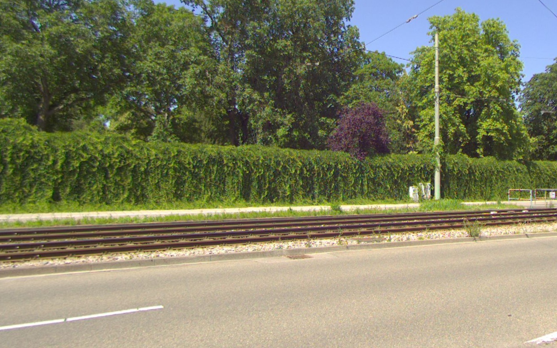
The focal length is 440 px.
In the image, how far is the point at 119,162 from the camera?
19701 millimetres

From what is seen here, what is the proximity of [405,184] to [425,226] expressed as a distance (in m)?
13.8

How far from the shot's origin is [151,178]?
2025 centimetres

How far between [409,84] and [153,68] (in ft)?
91.5

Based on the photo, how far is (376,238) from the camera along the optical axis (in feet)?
33.9

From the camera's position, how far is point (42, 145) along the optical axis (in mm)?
18651

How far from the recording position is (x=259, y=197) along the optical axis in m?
22.5

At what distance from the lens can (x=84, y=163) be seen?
755 inches

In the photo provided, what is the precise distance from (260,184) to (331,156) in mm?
4474

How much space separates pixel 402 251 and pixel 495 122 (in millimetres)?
24922

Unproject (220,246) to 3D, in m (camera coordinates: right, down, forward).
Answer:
(-1.16, 1.44, 9.27)

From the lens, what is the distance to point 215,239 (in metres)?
10.6

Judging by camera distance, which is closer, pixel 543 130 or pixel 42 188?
pixel 42 188

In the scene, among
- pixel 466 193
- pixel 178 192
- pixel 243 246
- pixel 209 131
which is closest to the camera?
pixel 243 246

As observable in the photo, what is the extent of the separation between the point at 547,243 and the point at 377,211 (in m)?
9.67

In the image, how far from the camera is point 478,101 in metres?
34.9

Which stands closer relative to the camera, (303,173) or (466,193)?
(303,173)

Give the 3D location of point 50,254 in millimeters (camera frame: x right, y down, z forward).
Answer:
(-4372, 1497, 9171)

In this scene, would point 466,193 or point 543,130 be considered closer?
point 466,193

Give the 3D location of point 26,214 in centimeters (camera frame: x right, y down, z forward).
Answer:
(-831, 132, 1586)

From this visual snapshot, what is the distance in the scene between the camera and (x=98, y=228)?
13.9 meters

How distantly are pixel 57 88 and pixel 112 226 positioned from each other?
18574 mm

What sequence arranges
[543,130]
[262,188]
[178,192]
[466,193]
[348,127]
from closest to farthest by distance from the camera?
[178,192]
[262,188]
[348,127]
[466,193]
[543,130]
